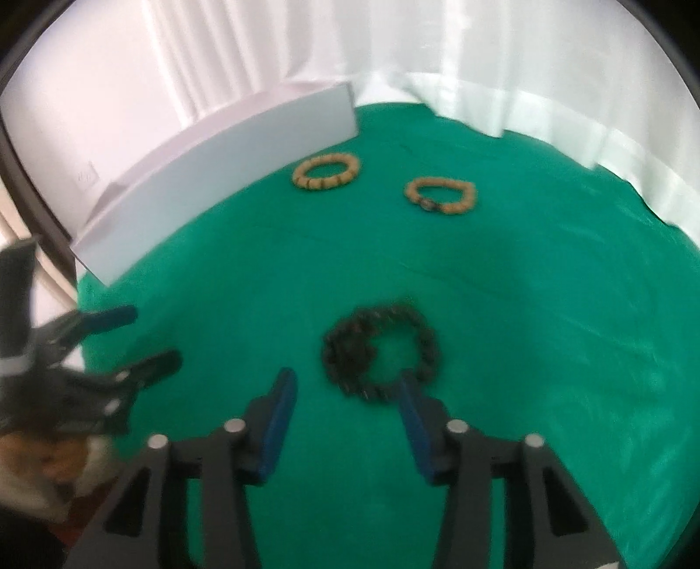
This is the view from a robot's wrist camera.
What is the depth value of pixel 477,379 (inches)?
5.8in
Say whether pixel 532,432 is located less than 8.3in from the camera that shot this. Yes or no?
yes
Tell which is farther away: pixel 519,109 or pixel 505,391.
pixel 519,109
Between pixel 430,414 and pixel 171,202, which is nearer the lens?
pixel 430,414
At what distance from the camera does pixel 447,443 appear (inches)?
2.8in
